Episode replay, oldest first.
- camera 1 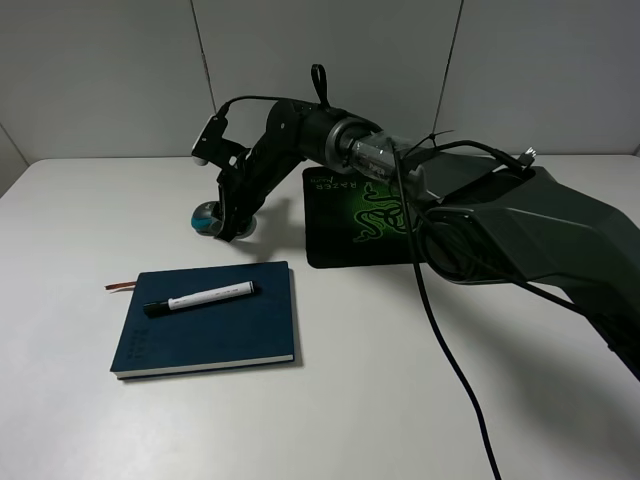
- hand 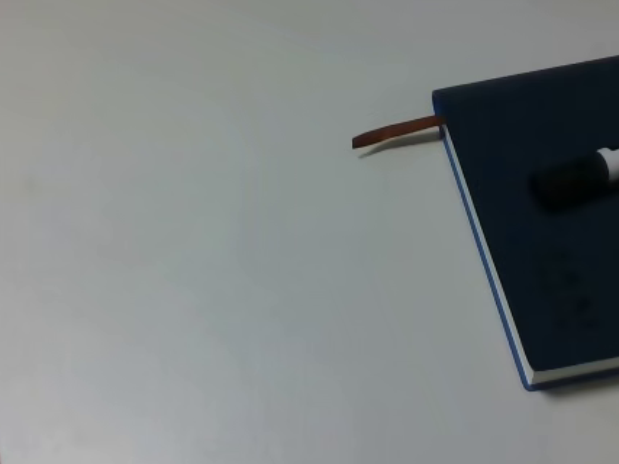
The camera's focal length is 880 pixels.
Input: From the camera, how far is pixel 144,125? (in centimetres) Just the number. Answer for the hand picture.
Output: 45.1
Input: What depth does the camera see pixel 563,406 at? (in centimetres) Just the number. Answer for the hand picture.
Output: 35.7
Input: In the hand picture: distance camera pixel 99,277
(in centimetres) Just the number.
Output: 40.5
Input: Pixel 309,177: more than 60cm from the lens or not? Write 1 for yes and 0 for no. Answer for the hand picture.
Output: 0
